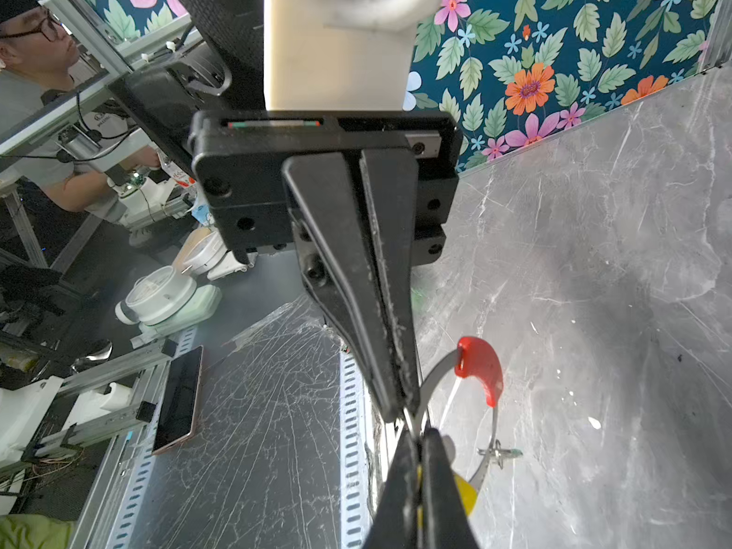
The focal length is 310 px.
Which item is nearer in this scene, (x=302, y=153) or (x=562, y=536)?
(x=302, y=153)

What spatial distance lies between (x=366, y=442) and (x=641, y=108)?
74.0 centimetres

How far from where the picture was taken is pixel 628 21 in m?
0.50

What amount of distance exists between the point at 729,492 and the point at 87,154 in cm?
105.2

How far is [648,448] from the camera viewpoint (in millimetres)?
286

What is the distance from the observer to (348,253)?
0.10 m

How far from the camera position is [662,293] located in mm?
349

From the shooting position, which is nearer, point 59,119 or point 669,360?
point 669,360

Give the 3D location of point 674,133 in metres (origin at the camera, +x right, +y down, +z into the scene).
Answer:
(0.536, -0.230, 0.458)

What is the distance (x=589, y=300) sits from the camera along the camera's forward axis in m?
0.39

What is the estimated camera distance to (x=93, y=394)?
29.63 inches

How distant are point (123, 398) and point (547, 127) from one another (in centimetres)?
101.6

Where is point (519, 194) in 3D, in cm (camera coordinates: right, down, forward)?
(28.7, -14.1, 54.3)

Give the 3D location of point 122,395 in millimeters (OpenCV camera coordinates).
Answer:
(-459, 218, 706)

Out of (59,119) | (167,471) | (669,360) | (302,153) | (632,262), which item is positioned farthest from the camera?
(59,119)

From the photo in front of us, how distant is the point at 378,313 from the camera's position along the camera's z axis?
93 mm

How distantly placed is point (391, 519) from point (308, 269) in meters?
0.08

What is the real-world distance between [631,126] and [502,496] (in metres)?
0.62

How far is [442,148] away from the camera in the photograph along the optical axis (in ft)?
0.43

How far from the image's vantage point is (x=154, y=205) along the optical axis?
1.14 meters

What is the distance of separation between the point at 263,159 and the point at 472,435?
0.39 metres

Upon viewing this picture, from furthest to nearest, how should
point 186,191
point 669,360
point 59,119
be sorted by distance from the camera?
point 186,191
point 59,119
point 669,360

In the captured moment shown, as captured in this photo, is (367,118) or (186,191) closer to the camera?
(367,118)
